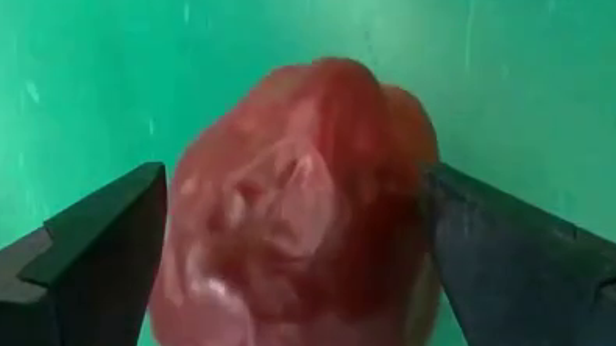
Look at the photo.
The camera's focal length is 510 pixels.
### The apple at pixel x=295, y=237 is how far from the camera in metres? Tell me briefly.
Maybe 0.104 meters.

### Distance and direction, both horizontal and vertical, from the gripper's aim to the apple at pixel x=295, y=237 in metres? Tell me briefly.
Translate 0.001 meters left and 0.007 meters down.

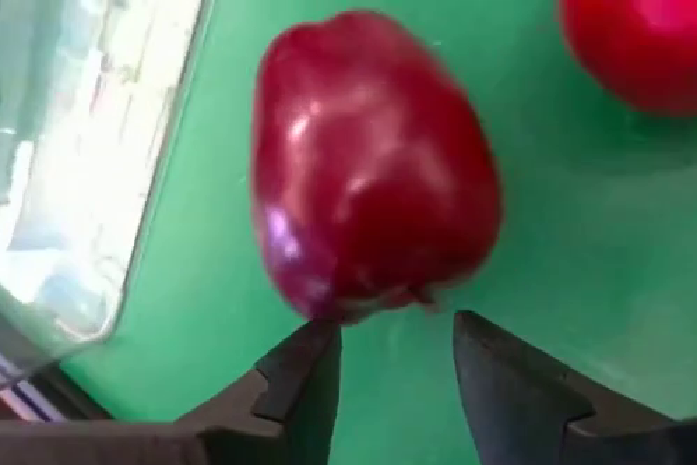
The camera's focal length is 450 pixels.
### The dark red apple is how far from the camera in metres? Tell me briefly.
Maybe 0.095 meters.

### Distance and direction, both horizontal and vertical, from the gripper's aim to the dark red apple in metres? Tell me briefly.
Translate 0.008 meters left and 0.042 meters up.

